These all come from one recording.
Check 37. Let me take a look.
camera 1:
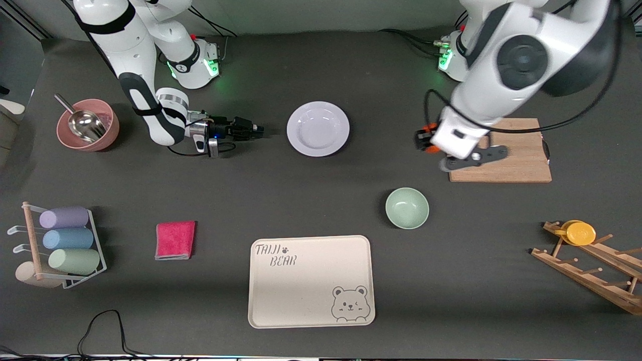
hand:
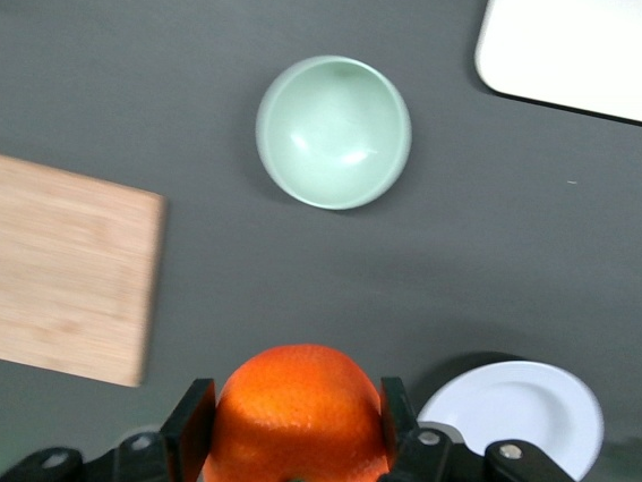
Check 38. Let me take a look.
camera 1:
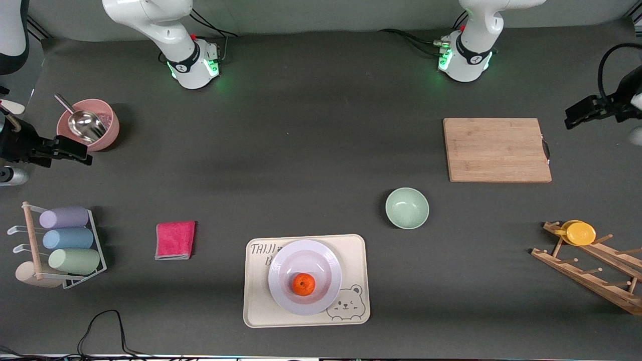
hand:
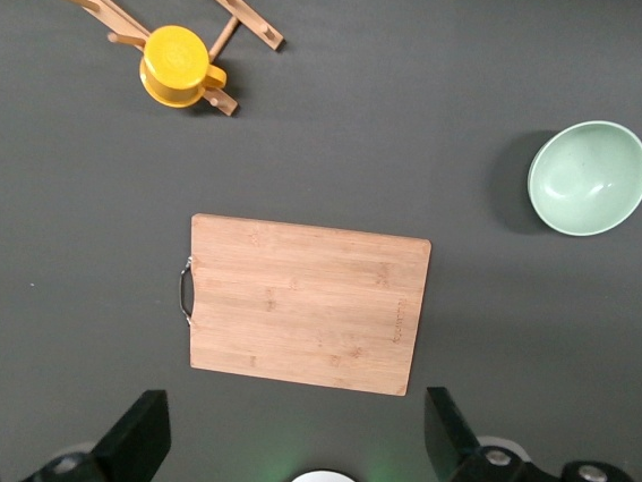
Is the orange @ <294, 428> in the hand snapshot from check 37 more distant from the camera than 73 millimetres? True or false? true
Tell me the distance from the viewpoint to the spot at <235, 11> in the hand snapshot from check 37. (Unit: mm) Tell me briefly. Around 428 millimetres.
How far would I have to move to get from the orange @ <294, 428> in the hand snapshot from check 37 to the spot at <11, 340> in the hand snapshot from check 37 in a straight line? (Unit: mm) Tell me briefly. Close to 520 millimetres.
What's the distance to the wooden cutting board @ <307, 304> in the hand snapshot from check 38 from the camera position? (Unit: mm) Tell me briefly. It's 626 millimetres away.
